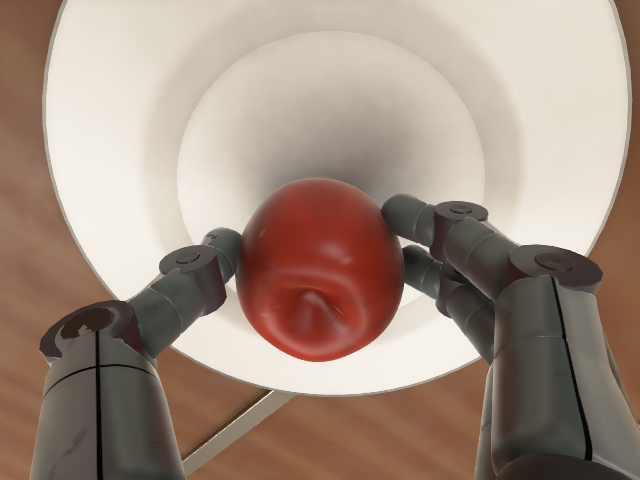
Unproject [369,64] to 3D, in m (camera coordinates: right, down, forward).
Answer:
(0.021, -0.075, 0.134)

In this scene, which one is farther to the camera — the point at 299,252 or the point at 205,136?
the point at 205,136

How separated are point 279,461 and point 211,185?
0.267 m

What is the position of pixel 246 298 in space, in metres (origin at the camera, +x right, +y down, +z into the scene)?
(-0.026, 0.021, 0.111)

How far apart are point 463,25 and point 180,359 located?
0.837 feet

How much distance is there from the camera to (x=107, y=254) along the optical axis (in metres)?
0.167

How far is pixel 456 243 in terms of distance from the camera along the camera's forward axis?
0.091 meters

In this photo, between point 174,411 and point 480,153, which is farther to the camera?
point 174,411

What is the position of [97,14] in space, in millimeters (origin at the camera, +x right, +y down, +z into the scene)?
(-82, -84, 117)

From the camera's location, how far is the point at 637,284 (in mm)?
188

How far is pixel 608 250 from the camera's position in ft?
0.585

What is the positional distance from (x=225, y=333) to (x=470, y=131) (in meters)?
0.174

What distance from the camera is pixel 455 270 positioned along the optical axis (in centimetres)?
11.0

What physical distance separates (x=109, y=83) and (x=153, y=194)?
50 millimetres

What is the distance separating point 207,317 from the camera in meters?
0.189

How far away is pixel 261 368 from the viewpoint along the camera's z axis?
0.206 metres

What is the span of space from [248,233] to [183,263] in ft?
0.076

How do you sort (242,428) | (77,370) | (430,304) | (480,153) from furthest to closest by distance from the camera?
(242,428) → (430,304) → (480,153) → (77,370)

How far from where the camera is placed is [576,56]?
0.391 ft

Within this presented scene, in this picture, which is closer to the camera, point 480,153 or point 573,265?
point 573,265

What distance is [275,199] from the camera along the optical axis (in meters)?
0.111

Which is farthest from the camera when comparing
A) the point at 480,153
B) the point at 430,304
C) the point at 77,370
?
the point at 430,304

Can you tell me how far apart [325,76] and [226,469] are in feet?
1.133
